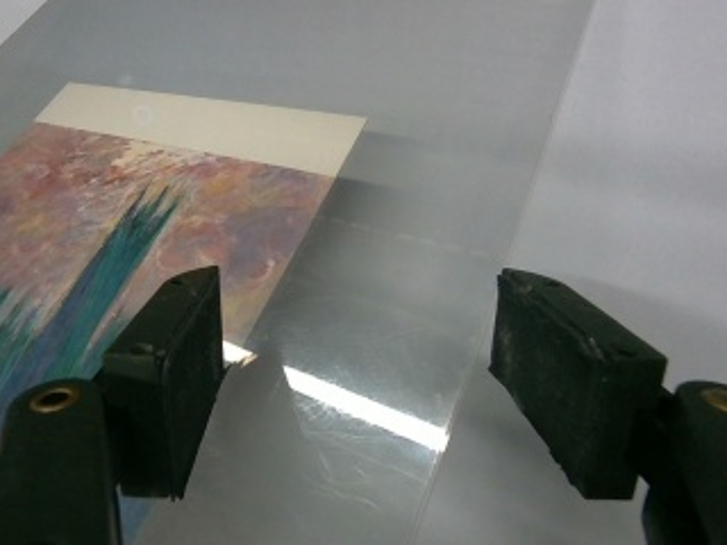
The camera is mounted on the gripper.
[INFO] camera depth of the spot at pixel (346, 439): 5.2 inches
[INFO] the spot at pixel (144, 269) observed depth: 4.9 inches
[INFO] more distant: the spot at pixel (351, 371) or the spot at pixel (516, 507): The spot at pixel (351, 371)
[INFO] proximity winner the spot at pixel (337, 216) vs the spot at pixel (564, 248): The spot at pixel (564, 248)
[INFO] Euclidean distance the spot at pixel (346, 439) to the spot at pixel (564, 248): 3.1 inches
[INFO] estimated depth of the spot at pixel (505, 78): 6.4 inches
